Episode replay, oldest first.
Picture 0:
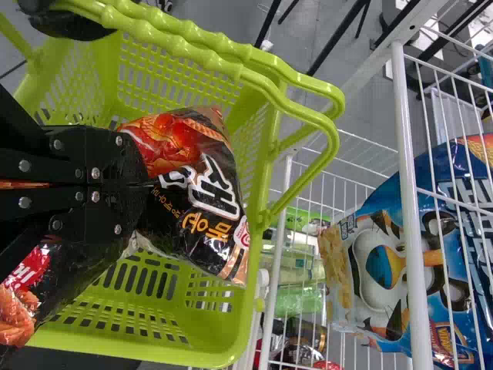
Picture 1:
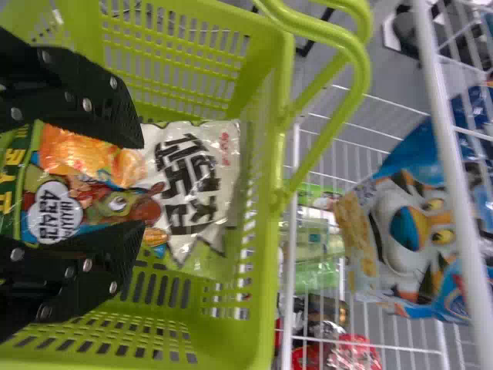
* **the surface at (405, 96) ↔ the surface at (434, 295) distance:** 5.4 feet.
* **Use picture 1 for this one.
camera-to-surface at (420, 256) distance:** 1.1 feet.
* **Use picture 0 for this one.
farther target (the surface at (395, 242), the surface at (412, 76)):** The surface at (412, 76).
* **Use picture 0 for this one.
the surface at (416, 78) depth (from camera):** 6.3 feet.
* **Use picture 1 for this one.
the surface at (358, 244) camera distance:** 1.4 feet.
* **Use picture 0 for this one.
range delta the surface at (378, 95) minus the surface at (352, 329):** 4.5 feet.
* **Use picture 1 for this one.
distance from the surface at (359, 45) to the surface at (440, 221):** 0.9 feet.
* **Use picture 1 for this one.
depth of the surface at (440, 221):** 1.1 feet.
